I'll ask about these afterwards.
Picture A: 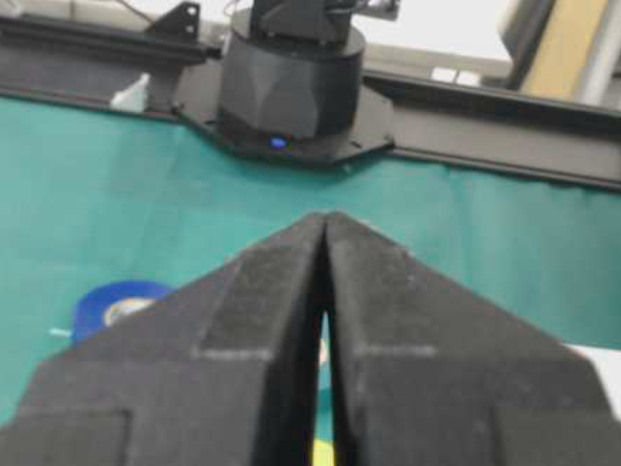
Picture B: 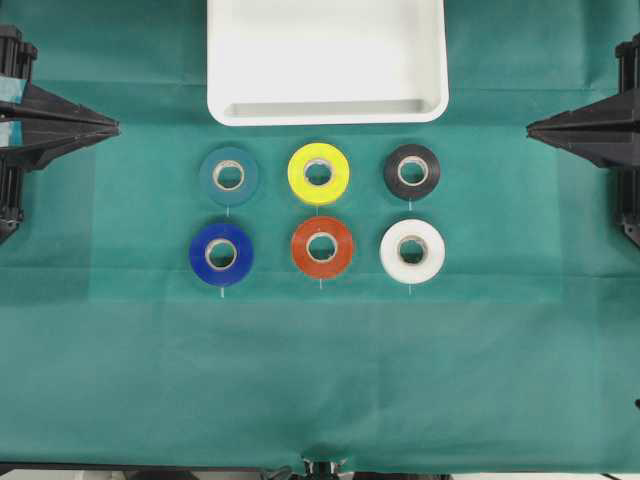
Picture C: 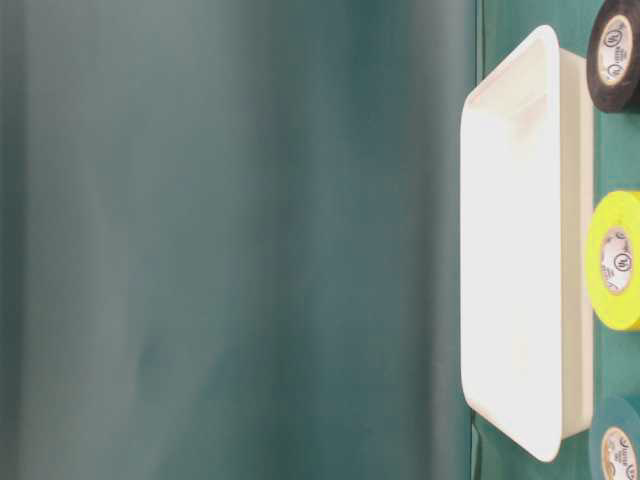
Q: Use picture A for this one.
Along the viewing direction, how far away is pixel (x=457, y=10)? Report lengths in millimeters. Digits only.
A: 1437
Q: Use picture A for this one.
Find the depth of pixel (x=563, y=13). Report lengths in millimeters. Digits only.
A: 2224
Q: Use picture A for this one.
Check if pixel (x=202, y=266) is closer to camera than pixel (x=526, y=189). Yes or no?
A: yes
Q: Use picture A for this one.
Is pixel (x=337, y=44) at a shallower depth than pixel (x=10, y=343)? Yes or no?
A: no
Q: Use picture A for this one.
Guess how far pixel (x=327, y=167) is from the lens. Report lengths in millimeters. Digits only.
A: 773
